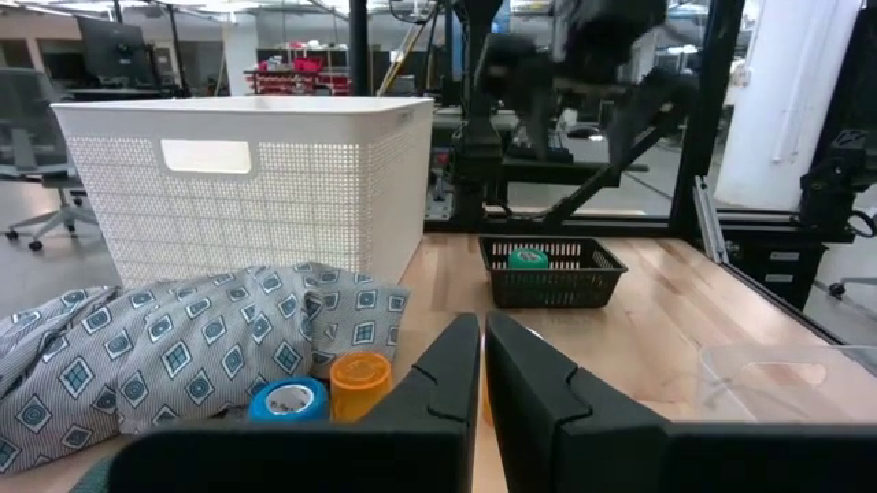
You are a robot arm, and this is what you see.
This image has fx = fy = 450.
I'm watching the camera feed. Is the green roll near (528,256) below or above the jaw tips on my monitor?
above

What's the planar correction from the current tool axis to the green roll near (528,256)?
9 cm right, 13 cm down

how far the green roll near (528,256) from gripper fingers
42 cm

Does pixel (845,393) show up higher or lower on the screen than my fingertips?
lower

